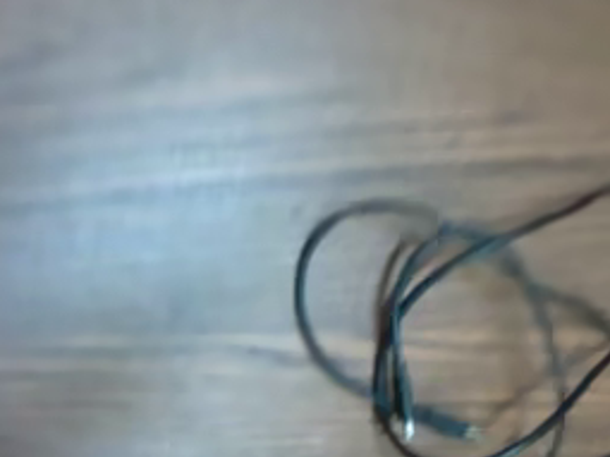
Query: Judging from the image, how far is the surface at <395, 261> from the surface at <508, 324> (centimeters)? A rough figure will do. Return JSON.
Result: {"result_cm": 8}
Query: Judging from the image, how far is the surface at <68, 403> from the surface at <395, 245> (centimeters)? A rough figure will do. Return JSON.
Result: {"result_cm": 16}
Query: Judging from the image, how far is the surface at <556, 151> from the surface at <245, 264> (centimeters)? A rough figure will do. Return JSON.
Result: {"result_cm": 19}
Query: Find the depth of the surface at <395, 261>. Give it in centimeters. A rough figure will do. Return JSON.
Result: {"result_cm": 39}
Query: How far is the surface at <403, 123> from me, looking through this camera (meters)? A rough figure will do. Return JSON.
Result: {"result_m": 0.40}
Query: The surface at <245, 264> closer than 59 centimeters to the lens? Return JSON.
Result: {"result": true}
